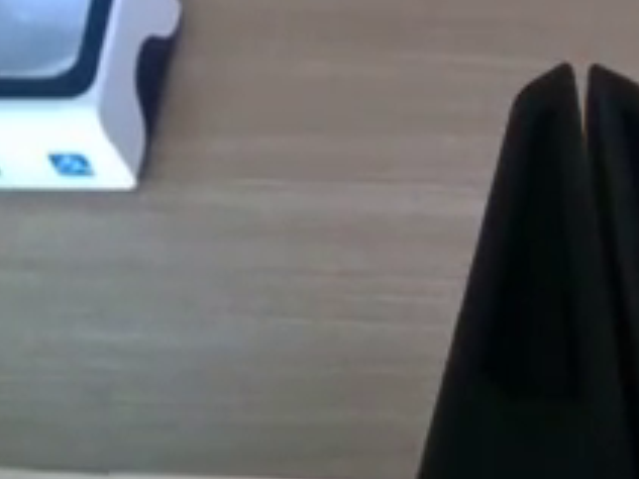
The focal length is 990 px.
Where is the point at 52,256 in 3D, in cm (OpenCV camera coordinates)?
(-11.7, 0.6, 48.0)

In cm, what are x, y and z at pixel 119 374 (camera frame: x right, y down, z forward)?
(-8.1, 5.6, 44.6)

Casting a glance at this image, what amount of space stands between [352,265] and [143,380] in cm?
9.9

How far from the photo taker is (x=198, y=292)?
1.494ft

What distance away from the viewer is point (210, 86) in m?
0.507

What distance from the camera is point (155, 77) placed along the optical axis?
1.635 feet

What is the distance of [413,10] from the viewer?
0.504m

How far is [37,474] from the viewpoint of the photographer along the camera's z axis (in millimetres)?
435

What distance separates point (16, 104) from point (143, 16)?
0.072m

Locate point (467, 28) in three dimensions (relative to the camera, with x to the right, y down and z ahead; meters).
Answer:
(0.075, -0.106, 0.490)

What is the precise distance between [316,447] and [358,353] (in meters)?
0.042

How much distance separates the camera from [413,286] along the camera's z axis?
0.435 metres

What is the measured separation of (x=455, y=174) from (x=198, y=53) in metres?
0.153

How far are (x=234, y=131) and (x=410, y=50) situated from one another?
0.095 meters

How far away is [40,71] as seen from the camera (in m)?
0.456

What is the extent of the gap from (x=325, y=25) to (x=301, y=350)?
6.84 inches

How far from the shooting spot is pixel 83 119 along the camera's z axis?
0.445 m

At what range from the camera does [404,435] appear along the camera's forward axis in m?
0.406
